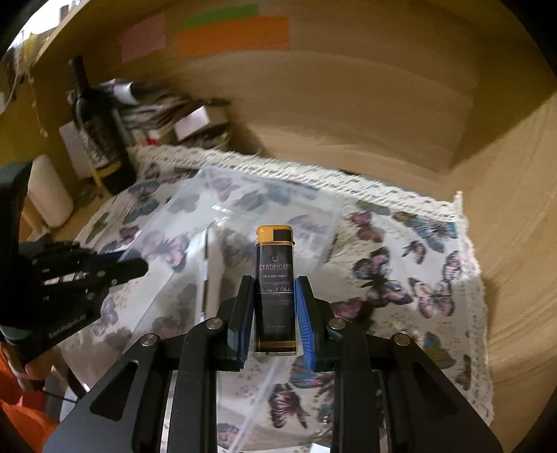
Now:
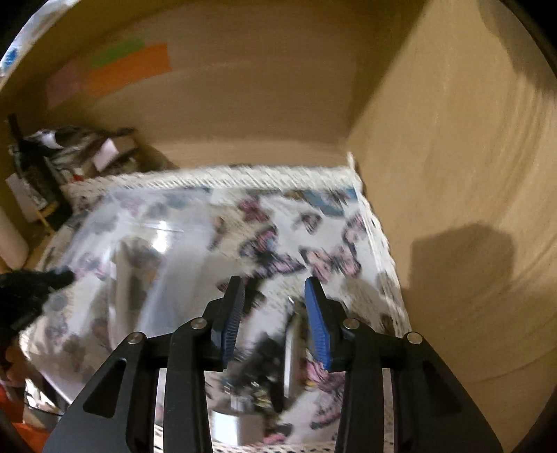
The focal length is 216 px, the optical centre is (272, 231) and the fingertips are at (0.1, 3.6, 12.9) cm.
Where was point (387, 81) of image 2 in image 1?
[511, 134]
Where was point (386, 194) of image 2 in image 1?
[490, 242]
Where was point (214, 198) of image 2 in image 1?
[322, 202]
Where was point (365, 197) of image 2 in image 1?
[469, 239]
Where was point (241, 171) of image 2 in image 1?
[350, 178]
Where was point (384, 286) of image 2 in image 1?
[469, 329]
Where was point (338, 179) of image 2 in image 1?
[441, 212]
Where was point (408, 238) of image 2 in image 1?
[506, 291]
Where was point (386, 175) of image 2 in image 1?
[493, 224]
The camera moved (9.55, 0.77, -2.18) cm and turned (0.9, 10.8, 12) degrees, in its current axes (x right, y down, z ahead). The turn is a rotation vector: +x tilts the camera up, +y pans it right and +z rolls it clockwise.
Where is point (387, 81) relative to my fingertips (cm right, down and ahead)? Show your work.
Match in image 1: (511, 134)
Lens distortion: too large to triangulate
Depth by eye ≈ 18.1 cm
Right of the camera ≈ 13.6 cm
Down from the camera ≈ -17.7 cm
Offset = (right, down, depth) − fingertips = (13.6, -17.7, 18.1) − (0.1, 3.6, 12.9) = (13.5, -21.3, 5.2) cm
Between the fingers? no
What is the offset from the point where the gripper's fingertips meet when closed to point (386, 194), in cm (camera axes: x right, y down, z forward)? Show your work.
Match in image 1: (490, 242)
Lens distortion: too large to triangulate
Depth by eye ≈ 22.5 cm
Right of the camera ≈ 13.4 cm
Down from the camera ≈ -4.3 cm
Offset = (right, down, depth) − fingertips = (13.4, -4.3, 22.5) − (0.1, 3.6, 12.9) = (13.3, -7.9, 9.6) cm
Between the fingers? no
